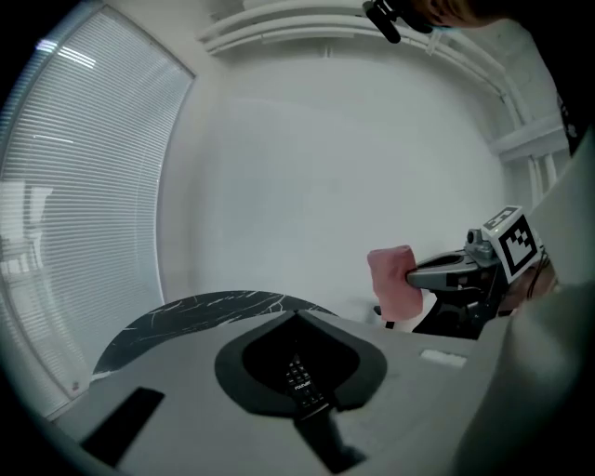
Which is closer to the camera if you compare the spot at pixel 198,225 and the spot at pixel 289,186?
The spot at pixel 289,186.
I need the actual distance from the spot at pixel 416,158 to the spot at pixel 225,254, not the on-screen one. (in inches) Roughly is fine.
Approximately 60 inches.
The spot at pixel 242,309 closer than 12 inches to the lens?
No.
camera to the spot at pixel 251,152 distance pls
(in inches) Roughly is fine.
Approximately 35 inches.
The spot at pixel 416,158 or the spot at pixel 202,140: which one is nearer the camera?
The spot at pixel 416,158.
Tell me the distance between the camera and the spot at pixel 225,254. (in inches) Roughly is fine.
Approximately 40 inches.
